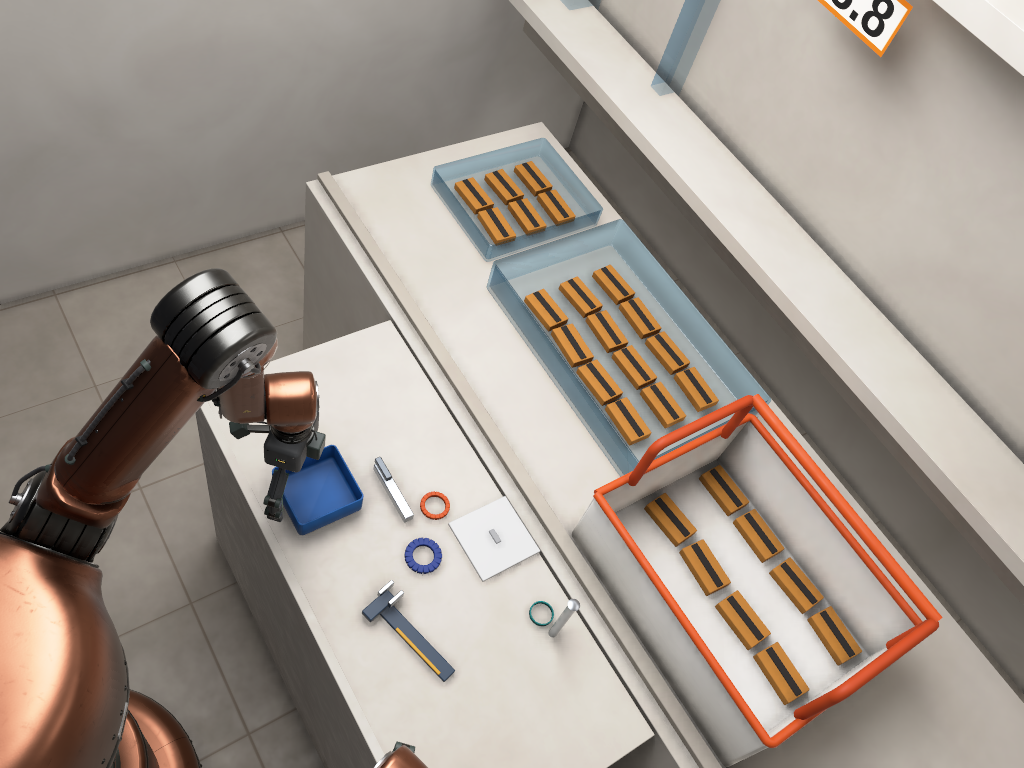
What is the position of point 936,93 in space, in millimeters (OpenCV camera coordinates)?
(788, -539, 1621)

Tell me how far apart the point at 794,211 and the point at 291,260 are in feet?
5.361

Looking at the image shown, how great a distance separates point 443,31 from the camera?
2.657 m

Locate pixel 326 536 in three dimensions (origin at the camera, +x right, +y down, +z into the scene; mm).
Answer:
(-344, 283, 1617)

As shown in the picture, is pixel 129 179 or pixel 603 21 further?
pixel 129 179

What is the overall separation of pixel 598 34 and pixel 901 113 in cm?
84.0

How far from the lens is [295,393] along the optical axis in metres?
1.265

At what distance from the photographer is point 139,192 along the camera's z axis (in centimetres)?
251.6

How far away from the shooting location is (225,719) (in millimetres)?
2072

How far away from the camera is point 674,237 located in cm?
314.0

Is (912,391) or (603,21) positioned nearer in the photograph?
(912,391)

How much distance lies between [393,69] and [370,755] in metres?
2.000

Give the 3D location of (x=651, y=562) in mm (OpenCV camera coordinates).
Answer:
(274, 351, 1717)

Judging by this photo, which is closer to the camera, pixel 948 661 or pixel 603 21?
pixel 948 661

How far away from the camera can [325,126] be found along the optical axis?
2.702 metres

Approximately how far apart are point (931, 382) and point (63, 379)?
2238mm

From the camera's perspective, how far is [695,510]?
1.804m

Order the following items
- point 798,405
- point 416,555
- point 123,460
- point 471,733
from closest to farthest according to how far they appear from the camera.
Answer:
point 123,460
point 471,733
point 416,555
point 798,405

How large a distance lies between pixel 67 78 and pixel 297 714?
1.644 meters

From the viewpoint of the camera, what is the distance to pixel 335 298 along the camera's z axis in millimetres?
2220

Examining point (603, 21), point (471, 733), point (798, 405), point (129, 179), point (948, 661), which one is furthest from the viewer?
point (798, 405)

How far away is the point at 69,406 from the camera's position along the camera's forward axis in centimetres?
243.3

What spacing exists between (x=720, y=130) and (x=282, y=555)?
1.401 metres
